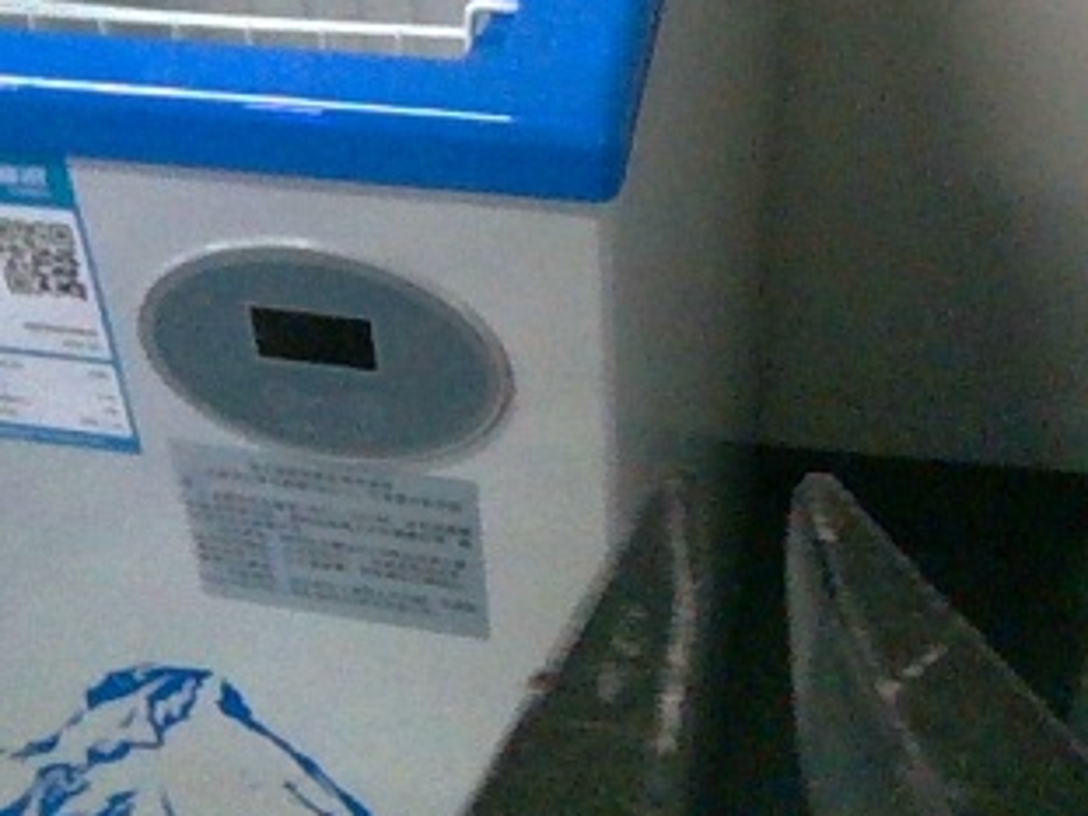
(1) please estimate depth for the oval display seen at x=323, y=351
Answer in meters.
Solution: About 0.408m from the camera.
